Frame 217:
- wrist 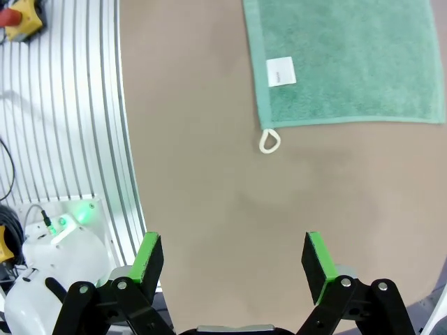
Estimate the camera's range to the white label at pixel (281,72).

Its depth is about 28.3 centimetres.

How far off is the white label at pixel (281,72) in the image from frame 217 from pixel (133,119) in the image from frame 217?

18.7 centimetres

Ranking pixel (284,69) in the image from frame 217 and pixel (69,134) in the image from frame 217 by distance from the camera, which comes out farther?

Pixel (69,134) in the image from frame 217 is deeper.

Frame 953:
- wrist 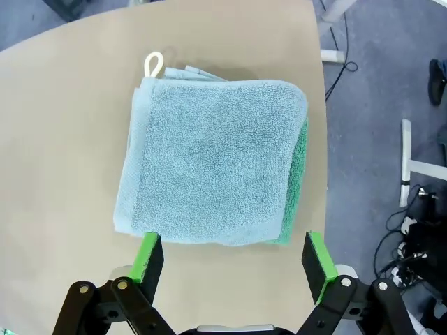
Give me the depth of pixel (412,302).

About 127.7 centimetres.

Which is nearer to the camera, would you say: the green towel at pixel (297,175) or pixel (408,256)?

The green towel at pixel (297,175) is in front.

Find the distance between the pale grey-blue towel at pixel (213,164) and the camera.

25.5 centimetres from the camera.

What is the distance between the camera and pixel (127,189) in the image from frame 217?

The camera is 44.9 centimetres from pixel (127,189) in the image from frame 217.

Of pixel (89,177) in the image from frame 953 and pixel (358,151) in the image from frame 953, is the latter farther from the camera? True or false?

true

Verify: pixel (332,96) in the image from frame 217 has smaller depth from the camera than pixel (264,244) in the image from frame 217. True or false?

true

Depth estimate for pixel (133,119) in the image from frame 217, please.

Close to 29.0 centimetres.

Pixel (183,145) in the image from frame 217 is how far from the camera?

It's about 30.1 centimetres away.

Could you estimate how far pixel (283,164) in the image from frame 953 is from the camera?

The depth is 25.7 centimetres.

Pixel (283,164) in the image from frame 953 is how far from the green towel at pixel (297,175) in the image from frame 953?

That's roughly 3.2 centimetres.

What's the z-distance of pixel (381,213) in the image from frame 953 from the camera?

It's 124.1 centimetres away.

